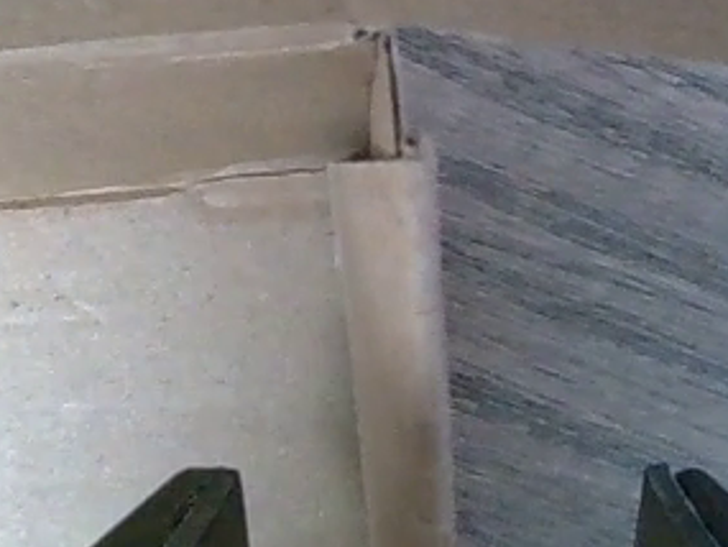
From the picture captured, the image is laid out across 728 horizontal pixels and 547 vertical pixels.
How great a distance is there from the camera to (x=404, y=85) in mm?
122

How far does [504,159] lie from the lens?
0.12 m

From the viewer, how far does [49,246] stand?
123 mm

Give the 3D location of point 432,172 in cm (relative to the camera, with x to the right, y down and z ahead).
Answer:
(0.8, -1.2, 12.1)

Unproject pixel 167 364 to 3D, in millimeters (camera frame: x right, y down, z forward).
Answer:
(-24, 11, 124)

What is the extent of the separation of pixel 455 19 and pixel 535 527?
2.53 inches

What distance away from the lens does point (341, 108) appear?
0.12 meters

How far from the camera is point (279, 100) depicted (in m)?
0.12

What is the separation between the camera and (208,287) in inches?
4.87

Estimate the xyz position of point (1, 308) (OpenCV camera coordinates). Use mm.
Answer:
(-43, 4, 123)

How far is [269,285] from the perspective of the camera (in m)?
0.12

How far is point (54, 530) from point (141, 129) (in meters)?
0.05

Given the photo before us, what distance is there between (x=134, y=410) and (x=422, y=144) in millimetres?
48

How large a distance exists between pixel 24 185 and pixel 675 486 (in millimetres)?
81

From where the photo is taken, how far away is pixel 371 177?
0.383ft

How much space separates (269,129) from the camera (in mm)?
121
